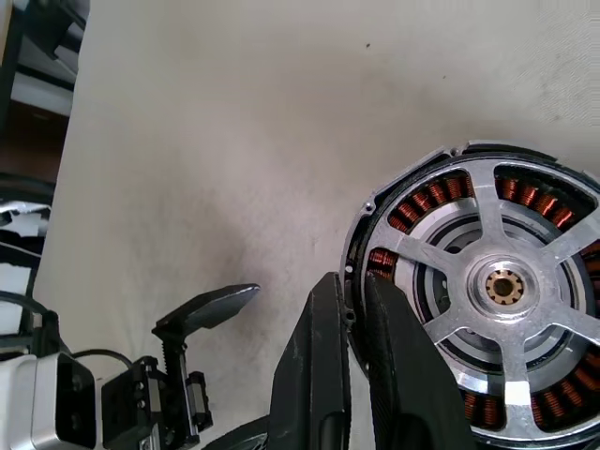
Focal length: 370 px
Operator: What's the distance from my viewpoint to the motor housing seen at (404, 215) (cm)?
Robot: 10.2 cm
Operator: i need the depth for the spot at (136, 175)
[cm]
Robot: 38.8 cm
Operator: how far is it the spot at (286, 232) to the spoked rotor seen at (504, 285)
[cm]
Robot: 15.8 cm
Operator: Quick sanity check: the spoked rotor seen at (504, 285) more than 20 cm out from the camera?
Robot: no
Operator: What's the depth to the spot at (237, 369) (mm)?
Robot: 252 mm
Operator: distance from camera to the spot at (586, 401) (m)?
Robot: 0.082 m
